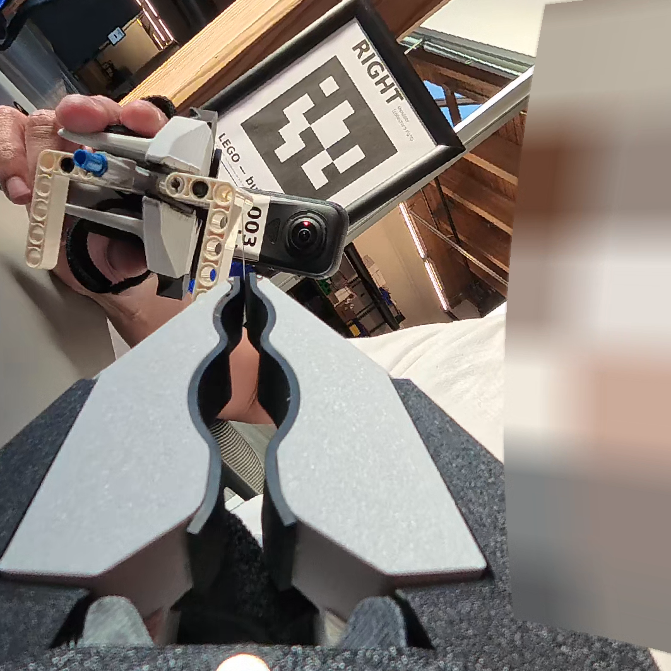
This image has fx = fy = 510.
Looking at this photo, what's the depth of the spot at 6,434?
Answer: 169 mm
depth check: the spot at 407,391 beyond the spot at 81,536?
Answer: yes
How much more remote from the camera is the spot at 353,190 than the spot at 88,304?
Answer: 367 mm
Tell me the distance between the spot at 27,517 and the spot at 88,304.
Answer: 287 mm
Give the depth of the spot at 27,517 relative to the camera.
Answer: 64 mm
How far does the camera sit from the spot at 406,341?
Answer: 459 mm
How far are the spot at 353,190 and the spot at 406,341 from each other?
Answer: 302 mm
